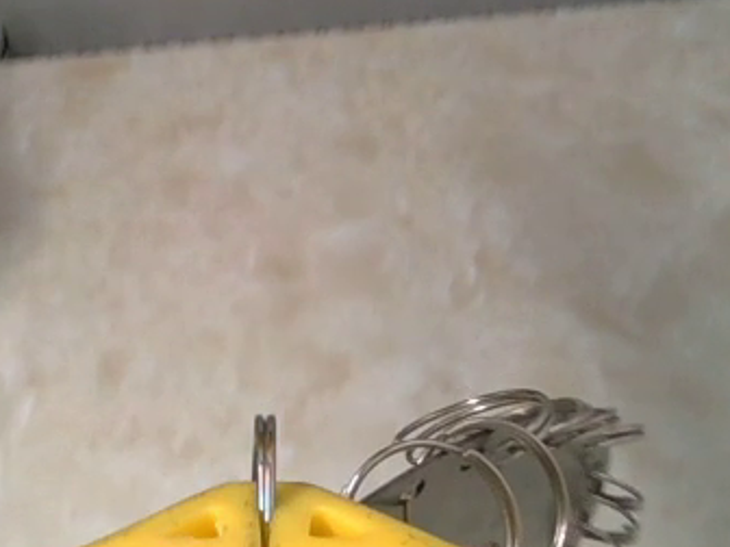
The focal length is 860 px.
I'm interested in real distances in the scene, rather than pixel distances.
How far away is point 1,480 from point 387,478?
0.568ft

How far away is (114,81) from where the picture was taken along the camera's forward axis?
623 mm

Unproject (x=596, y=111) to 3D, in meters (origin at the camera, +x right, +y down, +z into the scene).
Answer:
(0.159, -0.113, 0.610)

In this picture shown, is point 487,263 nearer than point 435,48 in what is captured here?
Yes

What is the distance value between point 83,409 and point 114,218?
5.67 inches

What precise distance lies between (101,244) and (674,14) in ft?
1.68

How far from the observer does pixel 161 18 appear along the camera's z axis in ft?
2.32

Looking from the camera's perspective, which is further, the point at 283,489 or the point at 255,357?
the point at 255,357

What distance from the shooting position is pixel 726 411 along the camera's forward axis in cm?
42.6

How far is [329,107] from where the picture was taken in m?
0.61

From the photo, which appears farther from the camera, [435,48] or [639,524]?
[435,48]

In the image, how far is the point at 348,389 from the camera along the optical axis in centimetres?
42.4

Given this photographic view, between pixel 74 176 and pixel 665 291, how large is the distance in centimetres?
36.0

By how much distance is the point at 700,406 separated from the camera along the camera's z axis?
1.400 ft

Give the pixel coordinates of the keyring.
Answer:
[524,469]

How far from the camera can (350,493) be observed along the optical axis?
0.38 metres

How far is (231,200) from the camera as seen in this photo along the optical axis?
525mm

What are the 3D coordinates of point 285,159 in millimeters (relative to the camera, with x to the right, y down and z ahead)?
(-53, -75, 558)
